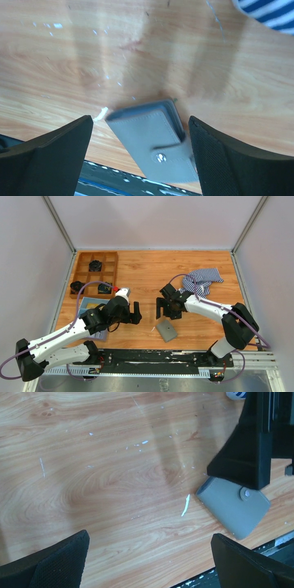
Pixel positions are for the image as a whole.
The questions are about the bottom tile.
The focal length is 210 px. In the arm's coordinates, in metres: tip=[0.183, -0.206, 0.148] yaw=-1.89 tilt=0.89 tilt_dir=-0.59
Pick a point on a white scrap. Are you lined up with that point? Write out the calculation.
White scrap: pixel (186, 505)
Going straight down, the gripper lands at: (118, 521)
Gap right in the picture ≈ 0.100 m
Gap up in the picture ≈ 0.023 m
Picture right, in the arm's axes = (cos(yaw), sin(yaw)) = (cos(-1.89), sin(-1.89)) = (-0.314, -0.949)
Picture up, in the arm's axes = (-sin(yaw), cos(yaw)) = (0.949, -0.314)
Move = gap right × picture right + gap up × picture up = 0.100 × (-0.314, -0.949) + 0.023 × (0.949, -0.314) = (-0.010, -0.102) m
New position = tip + move = (0.183, -0.206) + (-0.010, -0.102) = (0.173, -0.308) m
Length of the move = √((-0.010)² + (-0.102)²) = 0.102 m
Lined up (within 0.02 m)? 0.102 ≥ 0.02, so no
